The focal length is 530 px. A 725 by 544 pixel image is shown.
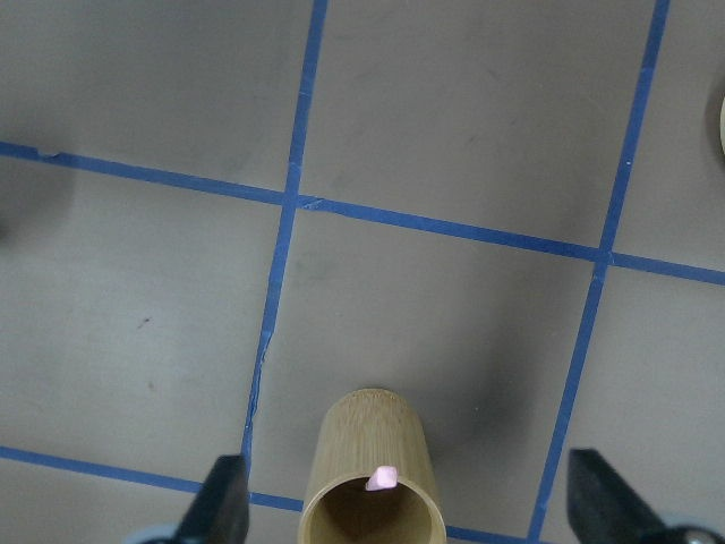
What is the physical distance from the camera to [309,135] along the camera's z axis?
0.38 m

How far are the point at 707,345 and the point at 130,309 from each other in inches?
17.24

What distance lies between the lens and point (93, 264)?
1.301 feet

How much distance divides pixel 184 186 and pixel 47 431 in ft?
0.74

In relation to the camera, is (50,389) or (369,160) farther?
(50,389)

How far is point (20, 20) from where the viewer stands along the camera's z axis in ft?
1.23

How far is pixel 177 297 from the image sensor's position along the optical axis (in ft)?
1.31

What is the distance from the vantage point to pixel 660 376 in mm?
401

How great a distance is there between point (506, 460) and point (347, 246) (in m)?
0.21

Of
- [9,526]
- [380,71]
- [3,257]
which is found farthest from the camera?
[9,526]

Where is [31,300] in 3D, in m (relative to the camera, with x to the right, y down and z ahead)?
(-0.255, 0.022, 0.402)

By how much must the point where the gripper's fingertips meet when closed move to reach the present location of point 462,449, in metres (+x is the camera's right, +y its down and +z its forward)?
(0.065, 0.081, 0.251)

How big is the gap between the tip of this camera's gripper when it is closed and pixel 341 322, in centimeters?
24.2

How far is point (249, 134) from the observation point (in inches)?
15.01

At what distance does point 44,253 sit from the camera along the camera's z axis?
396 millimetres

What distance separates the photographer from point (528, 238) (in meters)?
0.39

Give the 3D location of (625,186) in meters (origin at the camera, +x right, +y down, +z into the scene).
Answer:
(0.189, -0.062, 0.381)

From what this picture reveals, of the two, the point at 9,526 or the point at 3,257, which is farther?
the point at 9,526

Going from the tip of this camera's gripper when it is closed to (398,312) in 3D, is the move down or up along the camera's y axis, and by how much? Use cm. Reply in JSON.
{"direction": "up", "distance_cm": 2.7}

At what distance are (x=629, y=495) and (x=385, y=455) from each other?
0.643ft

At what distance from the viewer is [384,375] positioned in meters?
0.40

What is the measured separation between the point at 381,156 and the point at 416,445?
201 mm

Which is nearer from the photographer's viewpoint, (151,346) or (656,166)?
(656,166)

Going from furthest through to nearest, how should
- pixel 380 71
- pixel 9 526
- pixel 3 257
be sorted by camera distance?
pixel 9 526 → pixel 3 257 → pixel 380 71

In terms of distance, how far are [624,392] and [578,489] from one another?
303 millimetres

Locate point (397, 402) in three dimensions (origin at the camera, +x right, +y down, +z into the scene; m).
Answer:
(0.024, 0.096, 0.387)

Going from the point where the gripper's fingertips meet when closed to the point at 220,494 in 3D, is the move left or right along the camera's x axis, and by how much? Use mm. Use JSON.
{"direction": "left", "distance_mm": 45}
